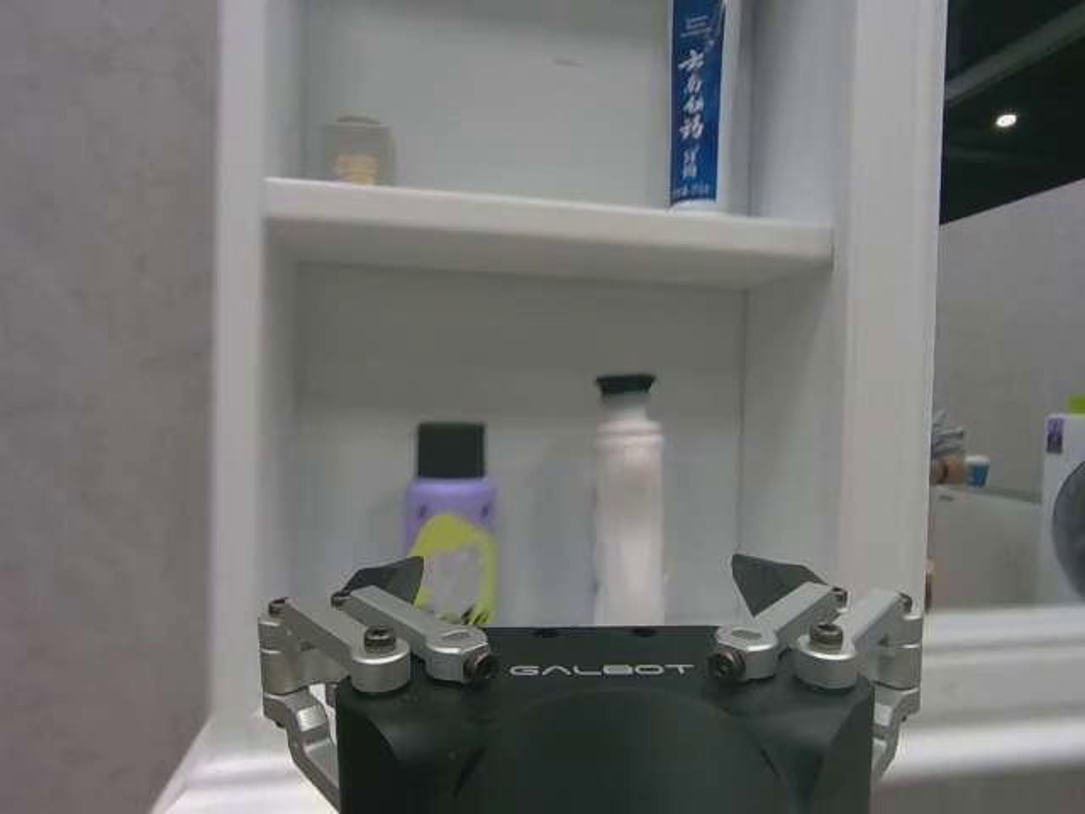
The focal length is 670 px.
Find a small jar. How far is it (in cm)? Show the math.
Position in the image: (353, 150)
Edges: (323, 146), (393, 154)
Span in pixels = √((393 - 323)² + (154 - 146)²) = 70 px
True span ≈ 3.3 cm
Depth = focal length · true span / span in pixels = 670 · 3.3 / 70 = 31.6 cm
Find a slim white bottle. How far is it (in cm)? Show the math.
Position in the image: (629, 507)
Edges: (595, 499), (663, 499)
Span in pixels = 663 - 595 = 68 px
True span ≈ 3.3 cm
Depth = focal length · true span / span in pixels = 670 · 3.3 / 68 = 32.5 cm
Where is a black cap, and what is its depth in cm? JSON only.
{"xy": [451, 450], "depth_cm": 31.0}
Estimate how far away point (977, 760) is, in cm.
31.2
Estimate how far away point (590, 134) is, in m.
0.368
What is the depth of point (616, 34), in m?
0.368
